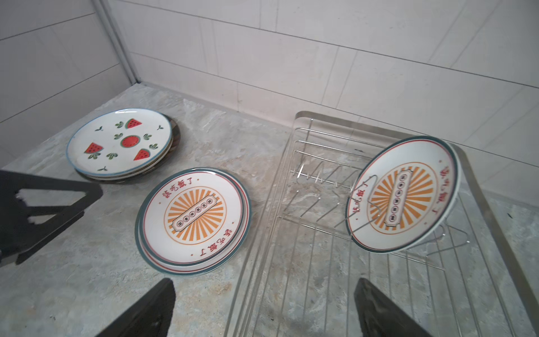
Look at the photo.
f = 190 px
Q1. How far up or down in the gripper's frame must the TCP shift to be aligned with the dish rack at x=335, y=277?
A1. 0.186 m down

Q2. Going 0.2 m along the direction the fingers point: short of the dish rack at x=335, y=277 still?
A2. No

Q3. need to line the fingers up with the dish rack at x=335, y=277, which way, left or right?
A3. right

